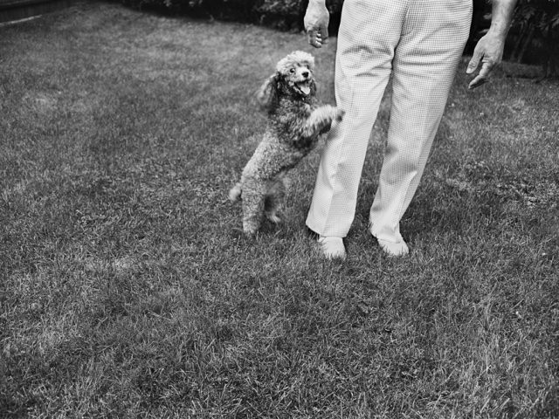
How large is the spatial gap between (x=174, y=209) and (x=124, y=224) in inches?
15.0

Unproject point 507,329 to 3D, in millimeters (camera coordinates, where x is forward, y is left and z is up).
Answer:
(2432, -1114, -588)

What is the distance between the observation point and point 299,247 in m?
3.03

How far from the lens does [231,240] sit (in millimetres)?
3189

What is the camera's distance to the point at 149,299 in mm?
2631

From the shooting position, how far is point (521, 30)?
7.63m

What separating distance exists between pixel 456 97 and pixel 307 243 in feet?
12.6

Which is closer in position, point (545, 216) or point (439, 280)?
point (439, 280)

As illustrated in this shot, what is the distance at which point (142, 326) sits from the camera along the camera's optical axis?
2.46m

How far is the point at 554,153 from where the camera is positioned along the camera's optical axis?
4.42 meters

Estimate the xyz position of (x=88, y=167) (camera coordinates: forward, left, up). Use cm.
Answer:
(429, 165, 37)

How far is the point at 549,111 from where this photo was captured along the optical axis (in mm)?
5488

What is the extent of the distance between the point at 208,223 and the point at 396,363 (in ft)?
5.49

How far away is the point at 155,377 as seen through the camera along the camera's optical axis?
85.8 inches

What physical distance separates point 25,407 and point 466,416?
179 cm

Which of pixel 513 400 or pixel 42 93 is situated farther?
pixel 42 93

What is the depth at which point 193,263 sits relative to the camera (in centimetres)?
296

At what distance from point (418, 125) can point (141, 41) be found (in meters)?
8.36

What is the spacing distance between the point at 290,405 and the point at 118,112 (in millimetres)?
4493

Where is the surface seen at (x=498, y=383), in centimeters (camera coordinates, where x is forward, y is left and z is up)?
(209, -92, -73)

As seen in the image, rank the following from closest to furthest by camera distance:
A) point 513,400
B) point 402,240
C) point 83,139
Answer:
point 513,400
point 402,240
point 83,139

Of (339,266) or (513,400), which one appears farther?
(339,266)

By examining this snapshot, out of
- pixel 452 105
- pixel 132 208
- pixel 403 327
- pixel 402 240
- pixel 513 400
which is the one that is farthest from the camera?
pixel 452 105
